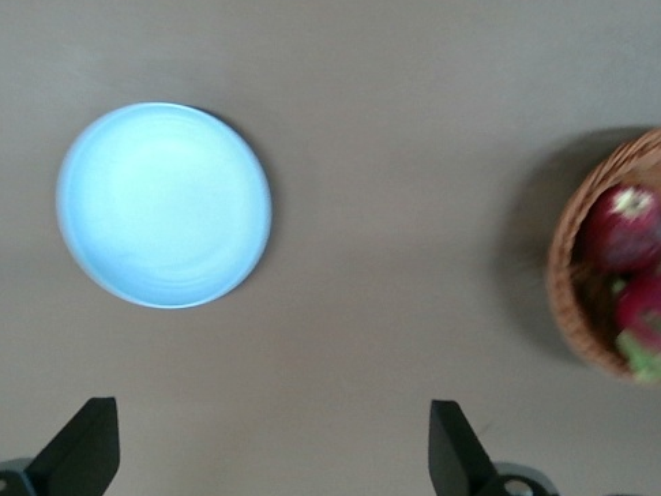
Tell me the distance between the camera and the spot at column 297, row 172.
Approximately 51.4 centimetres.
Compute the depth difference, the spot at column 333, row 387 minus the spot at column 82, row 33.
10.3 centimetres, approximately.
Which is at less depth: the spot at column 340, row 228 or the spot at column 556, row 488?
The spot at column 340, row 228 is closest.
